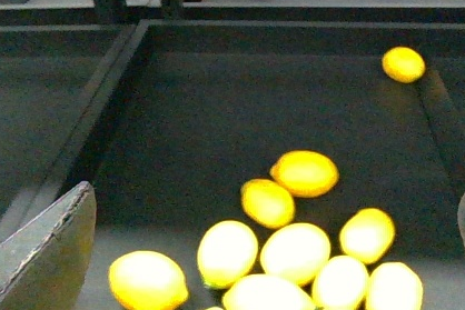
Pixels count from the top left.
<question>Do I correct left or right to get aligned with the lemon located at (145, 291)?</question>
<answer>left</answer>
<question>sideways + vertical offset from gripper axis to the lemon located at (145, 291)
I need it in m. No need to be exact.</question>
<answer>left by 0.11 and down by 0.33</answer>
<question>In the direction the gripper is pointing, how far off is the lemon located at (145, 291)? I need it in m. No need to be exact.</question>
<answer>0.22</answer>
